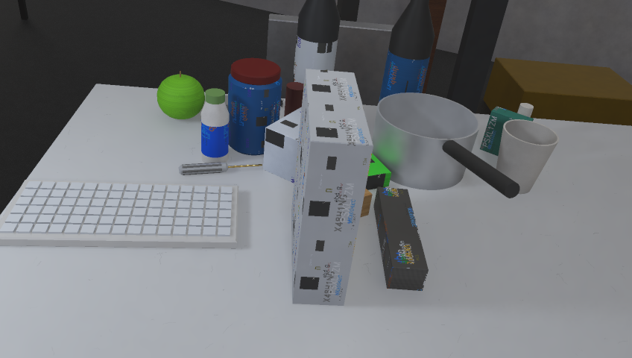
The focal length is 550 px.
**Question:** is the bottle seen at (x=215, y=127) further away than 50 centimeters from cam
Write 1 for yes and 0 for no.
**Answer:** 1

**Question:** Give me the range from the camera to point (x=398, y=29). Answer in centimeters.
**Answer:** 94.8

**Question:** Relative to the camera, is the box seen at (x=328, y=186) farther off than point (x=400, y=70)? Write 1 for yes and 0 for no.
**Answer:** 0

**Question:** Is point (x=400, y=57) nearer the camera than point (x=378, y=39) is? Write 1 for yes and 0 for no.
**Answer:** 1

**Question:** quick check: the pot seen at (x=428, y=154) or point (x=406, y=112) closer to cam?
**Answer:** pot seen at (x=428, y=154)

**Question:** Looking at this photo, what's the depth of the cup seen at (x=523, y=154) in centimeters?
**Answer:** 85.7

**Question:** What's the depth of point (x=214, y=109) in this frame in centimeters?
**Answer:** 83.4

**Question:** How far away does point (x=320, y=168) sit from the point where this was shot in centimeters?
**Answer:** 54.6

